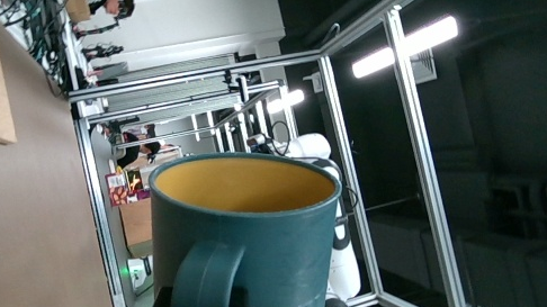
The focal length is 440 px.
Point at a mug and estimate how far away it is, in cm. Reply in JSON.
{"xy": [242, 220], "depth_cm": 14.4}
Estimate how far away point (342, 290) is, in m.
1.431
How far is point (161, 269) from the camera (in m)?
0.166
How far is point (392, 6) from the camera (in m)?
1.464
